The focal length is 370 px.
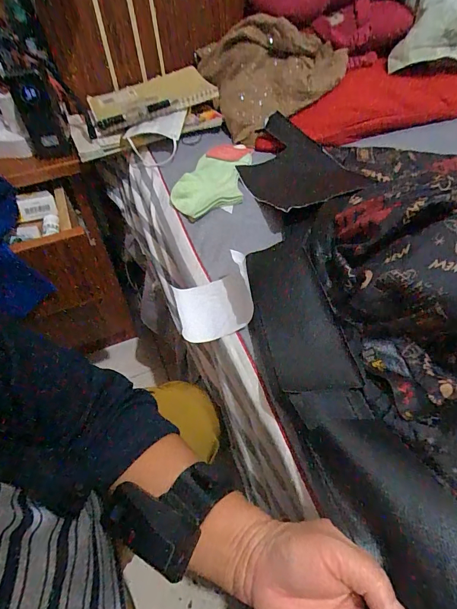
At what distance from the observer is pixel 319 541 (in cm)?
23.0

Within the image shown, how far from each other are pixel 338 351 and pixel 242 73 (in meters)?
0.48

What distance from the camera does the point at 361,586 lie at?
0.706 feet

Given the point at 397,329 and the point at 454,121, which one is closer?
the point at 397,329

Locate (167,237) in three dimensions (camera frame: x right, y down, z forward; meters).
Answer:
(-0.087, -0.096, 0.529)

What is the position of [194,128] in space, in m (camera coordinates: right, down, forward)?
(-0.056, -0.289, 0.609)

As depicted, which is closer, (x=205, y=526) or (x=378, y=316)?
(x=205, y=526)

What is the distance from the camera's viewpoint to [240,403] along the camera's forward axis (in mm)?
387

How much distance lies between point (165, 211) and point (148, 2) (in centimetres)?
34.6

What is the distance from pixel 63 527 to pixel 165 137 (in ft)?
1.71

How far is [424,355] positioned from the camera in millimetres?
321

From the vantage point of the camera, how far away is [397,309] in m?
0.32

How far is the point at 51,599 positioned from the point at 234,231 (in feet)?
1.26

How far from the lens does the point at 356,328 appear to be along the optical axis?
13.30 inches

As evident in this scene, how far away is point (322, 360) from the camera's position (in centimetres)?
34.2

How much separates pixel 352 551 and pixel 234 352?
19.7 cm

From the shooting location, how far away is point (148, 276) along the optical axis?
25.03 inches

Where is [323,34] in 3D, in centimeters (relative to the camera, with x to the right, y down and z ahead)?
(15.6, -44.4, 60.9)

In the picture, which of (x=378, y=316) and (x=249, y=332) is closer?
(x=378, y=316)

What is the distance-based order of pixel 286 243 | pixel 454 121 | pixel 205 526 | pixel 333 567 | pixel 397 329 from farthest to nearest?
pixel 454 121
pixel 286 243
pixel 397 329
pixel 205 526
pixel 333 567

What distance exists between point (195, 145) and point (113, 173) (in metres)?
0.15

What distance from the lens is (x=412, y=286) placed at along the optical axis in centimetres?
30.2

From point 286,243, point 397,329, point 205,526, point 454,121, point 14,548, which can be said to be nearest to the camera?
point 14,548
